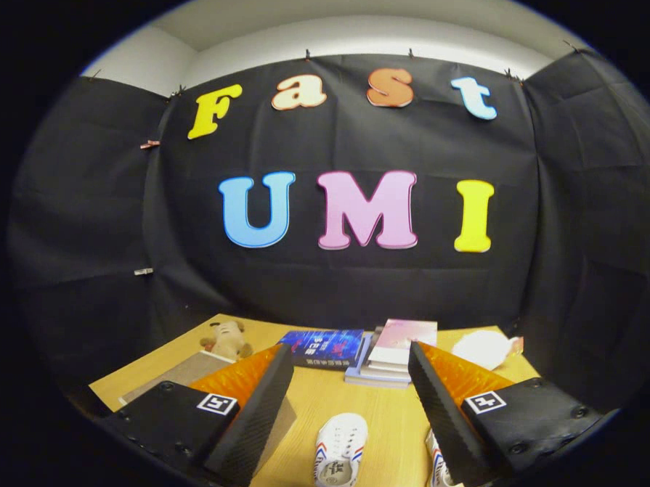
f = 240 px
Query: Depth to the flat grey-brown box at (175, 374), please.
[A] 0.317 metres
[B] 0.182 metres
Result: A
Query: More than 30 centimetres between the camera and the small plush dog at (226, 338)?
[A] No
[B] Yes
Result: B
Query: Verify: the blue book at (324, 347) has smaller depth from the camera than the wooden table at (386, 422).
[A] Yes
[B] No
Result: B
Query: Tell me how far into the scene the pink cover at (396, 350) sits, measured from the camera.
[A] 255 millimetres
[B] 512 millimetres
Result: B
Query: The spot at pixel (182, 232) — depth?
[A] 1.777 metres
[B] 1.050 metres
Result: B
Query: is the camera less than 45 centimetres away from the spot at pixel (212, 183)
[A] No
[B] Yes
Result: A
